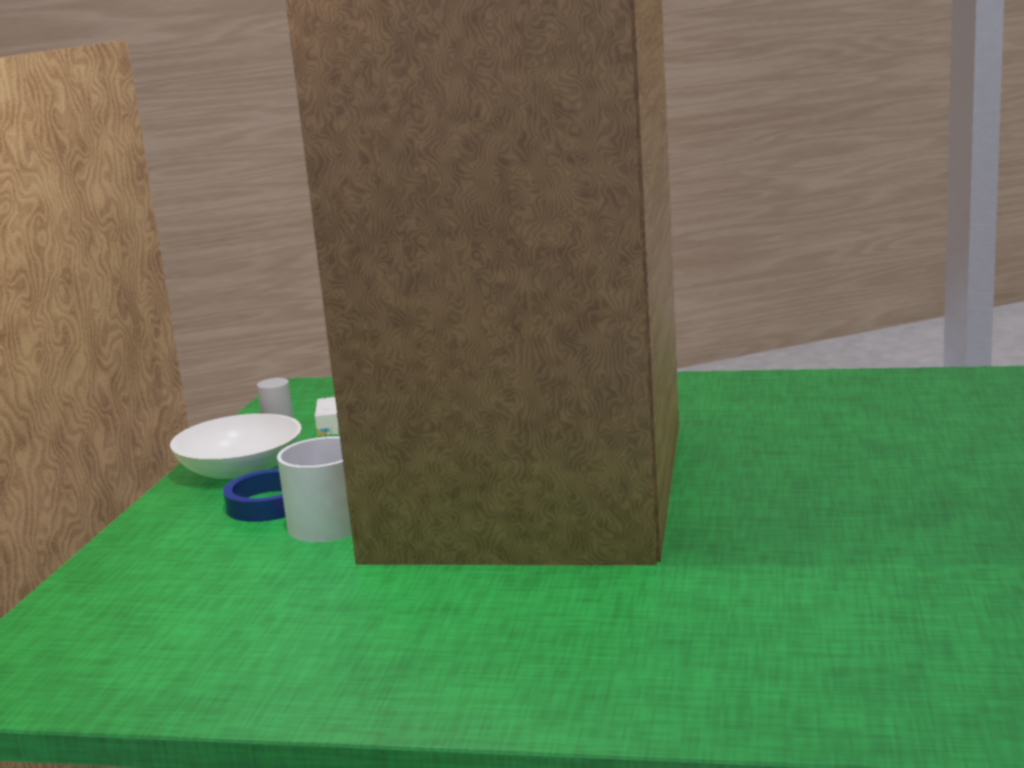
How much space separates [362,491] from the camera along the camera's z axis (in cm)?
127.4

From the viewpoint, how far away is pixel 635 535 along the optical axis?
124.1cm

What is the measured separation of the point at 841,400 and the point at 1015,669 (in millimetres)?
661

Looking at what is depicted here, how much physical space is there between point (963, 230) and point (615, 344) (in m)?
2.948

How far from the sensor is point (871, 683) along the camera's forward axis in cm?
102.1

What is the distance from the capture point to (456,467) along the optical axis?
4.101ft

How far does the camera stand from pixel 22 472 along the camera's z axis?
5.143 ft

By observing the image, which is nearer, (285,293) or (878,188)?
(285,293)

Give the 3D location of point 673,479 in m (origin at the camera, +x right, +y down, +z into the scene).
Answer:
(0.178, 0.105, 1.448)

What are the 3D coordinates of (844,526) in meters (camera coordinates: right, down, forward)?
(0.328, 0.141, 1.298)

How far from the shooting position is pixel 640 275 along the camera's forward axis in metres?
1.162

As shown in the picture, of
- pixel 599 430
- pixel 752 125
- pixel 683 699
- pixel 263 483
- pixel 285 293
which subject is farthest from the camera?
pixel 752 125

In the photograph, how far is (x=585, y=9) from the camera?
43.28 inches

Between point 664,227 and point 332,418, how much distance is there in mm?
514

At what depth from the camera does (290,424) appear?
1.616 m

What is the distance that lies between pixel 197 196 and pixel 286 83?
0.436 m

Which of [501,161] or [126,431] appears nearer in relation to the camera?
[501,161]
